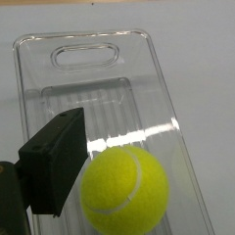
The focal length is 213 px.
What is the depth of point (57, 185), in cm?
7.2
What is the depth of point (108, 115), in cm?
22.2
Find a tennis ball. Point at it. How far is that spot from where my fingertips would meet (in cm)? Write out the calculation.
Where the fingertips would meet: pixel (162, 121), depth: about 11.2 cm
Tennis ball: pixel (124, 190), depth: about 13.2 cm
Forward = object depth - fingertip depth = 13.2 - 11.2 = 2.0 cm
Right of the fingertips: about -2.2 cm
Down from the fingertips: about 4.3 cm
Total distance = sqrt(forward^2 + right^2 + down^2) = sqrt(2.0^2 + (-2.2)^2 + 4.3^2) = 5.2 cm
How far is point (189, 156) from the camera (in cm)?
22.9
